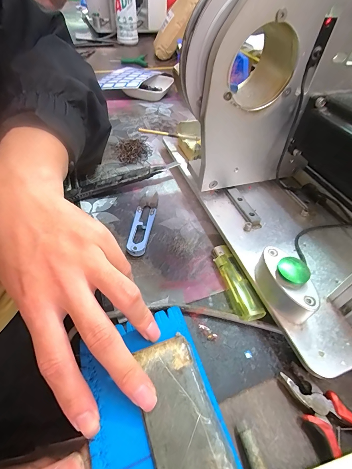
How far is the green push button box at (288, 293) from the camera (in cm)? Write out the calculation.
Edge pixels: (260, 256), (314, 313)
True size: about 6.1 cm
Size in pixels = sqrt((314 - 260)^2 + (313 - 256)^2) = 79 px
Focal length: about 250 px
Distance from the camera = focal length * true size / size in pixels = 250 * 6.1 / 79 = 19.3 cm
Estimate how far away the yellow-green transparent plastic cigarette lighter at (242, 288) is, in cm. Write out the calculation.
Edge pixels: (214, 248), (257, 320)
True size: about 7.7 cm
Size in pixels = sqrt((257 - 214)^2 + (320 - 248)^2) = 84 px
Distance from the camera = focal length * true size / size in pixels = 250 * 7.7 / 84 = 22.9 cm
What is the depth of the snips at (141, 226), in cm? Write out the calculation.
Edge pixels: (151, 193), (133, 256)
True size: about 7.4 cm
Size in pixels = sqrt((151 - 133)^2 + (256 - 193)^2) = 66 px
Distance from the camera = focal length * true size / size in pixels = 250 * 7.4 / 66 = 28.0 cm
